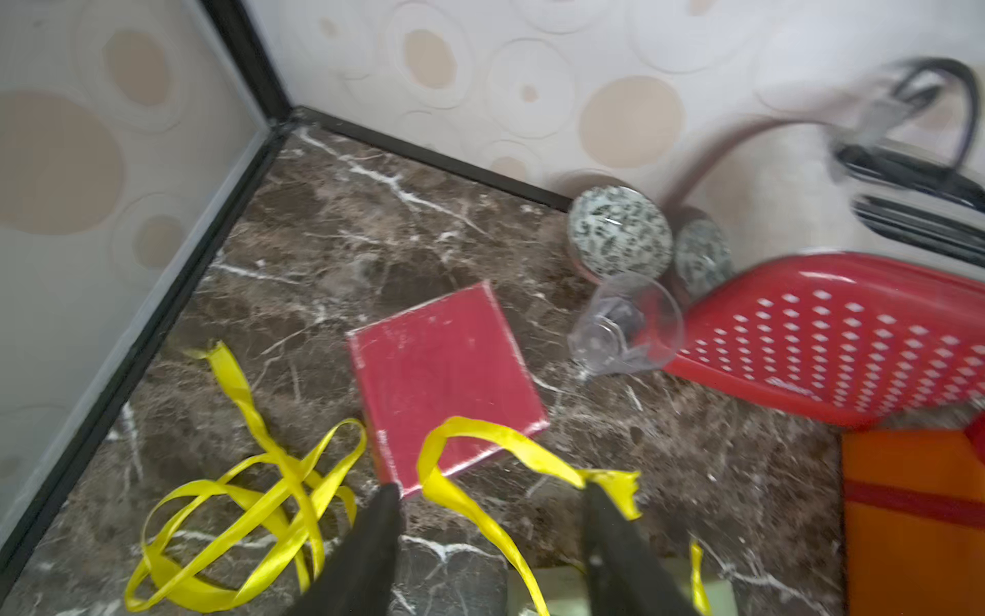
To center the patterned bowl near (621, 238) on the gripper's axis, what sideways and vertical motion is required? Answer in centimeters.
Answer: Move the gripper 16.1 centimeters right and 3.1 centimeters down.
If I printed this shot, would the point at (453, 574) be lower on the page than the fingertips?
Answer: Yes.
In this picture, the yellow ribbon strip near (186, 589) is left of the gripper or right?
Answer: Left, that's it.
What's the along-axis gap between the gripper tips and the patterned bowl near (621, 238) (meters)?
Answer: 0.346 meters along the approach axis.
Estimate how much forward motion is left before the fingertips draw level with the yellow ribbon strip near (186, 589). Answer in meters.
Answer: 0.087 meters forward.
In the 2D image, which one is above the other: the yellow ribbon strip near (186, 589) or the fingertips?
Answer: In the 2D image, the fingertips are above the yellow ribbon strip near (186, 589).
